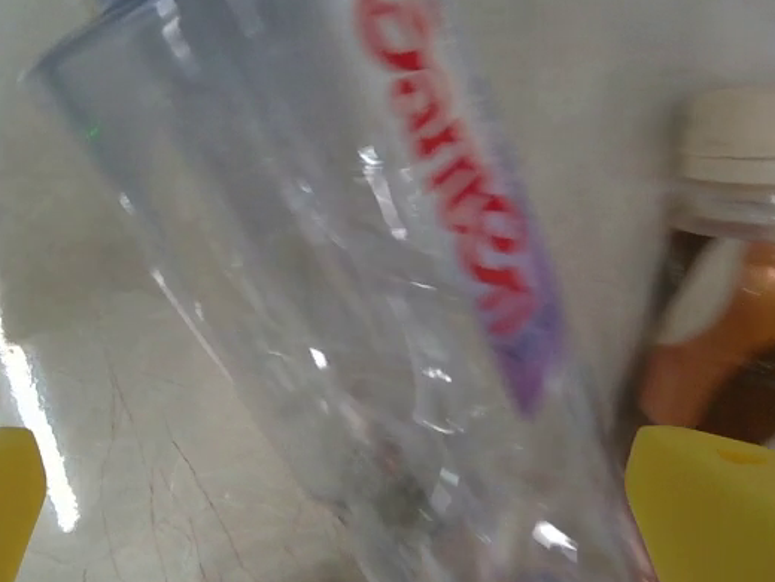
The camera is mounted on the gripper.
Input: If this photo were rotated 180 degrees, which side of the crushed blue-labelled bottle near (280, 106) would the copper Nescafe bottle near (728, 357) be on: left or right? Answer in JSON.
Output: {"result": "left"}
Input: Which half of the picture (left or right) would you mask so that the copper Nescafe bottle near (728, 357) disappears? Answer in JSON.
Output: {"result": "right"}
